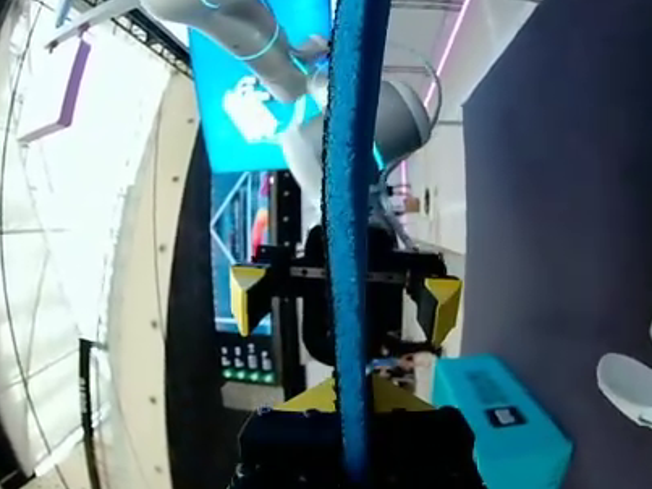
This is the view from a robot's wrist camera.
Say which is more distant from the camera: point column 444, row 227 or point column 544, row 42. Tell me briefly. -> Farther: point column 444, row 227
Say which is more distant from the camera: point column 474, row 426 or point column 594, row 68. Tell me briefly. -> Farther: point column 474, row 426
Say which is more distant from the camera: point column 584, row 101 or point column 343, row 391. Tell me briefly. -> Farther: point column 584, row 101
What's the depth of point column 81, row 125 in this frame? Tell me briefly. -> That's 3.621 m.
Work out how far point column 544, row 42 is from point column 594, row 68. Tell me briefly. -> approx 0.151 m
